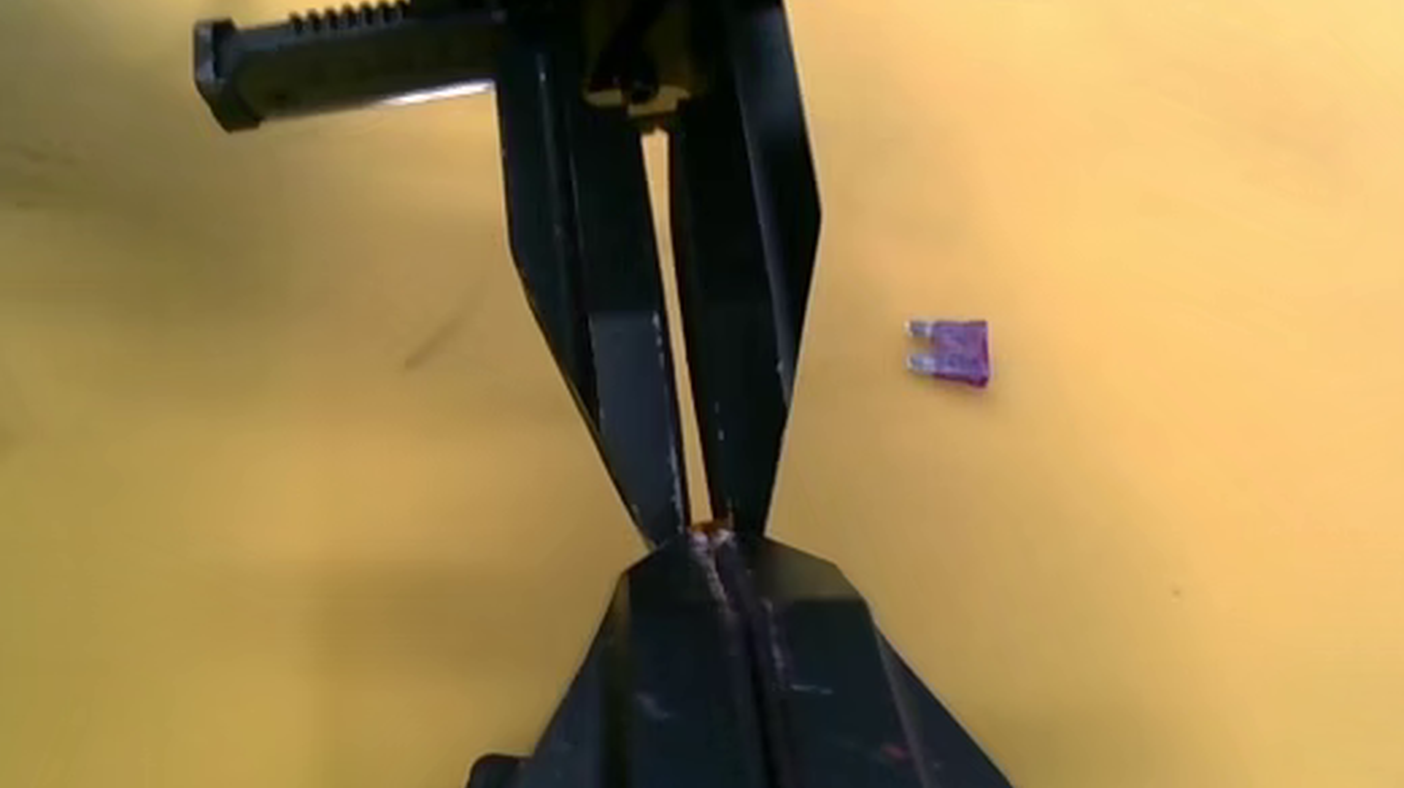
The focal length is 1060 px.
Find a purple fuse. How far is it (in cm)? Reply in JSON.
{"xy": [951, 352], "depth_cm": 24.2}
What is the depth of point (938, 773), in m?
0.067
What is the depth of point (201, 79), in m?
0.135
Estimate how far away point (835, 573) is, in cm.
8.5
